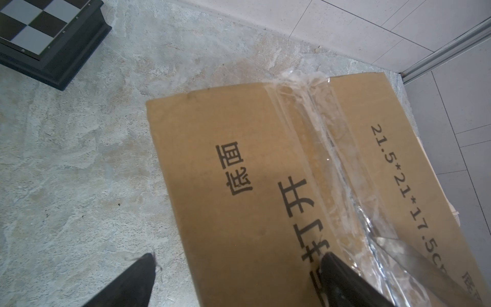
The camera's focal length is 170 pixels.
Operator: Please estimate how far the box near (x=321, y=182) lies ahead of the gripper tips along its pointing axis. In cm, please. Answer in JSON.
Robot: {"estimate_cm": 2.5}
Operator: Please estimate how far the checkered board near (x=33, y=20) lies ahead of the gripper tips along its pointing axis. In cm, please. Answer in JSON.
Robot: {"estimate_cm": 19.9}
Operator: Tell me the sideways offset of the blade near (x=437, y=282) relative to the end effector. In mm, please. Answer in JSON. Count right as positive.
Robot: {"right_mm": 125}
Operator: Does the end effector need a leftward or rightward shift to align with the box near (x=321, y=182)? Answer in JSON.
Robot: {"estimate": "right"}
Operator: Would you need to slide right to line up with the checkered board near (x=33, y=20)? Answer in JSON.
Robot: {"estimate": false}
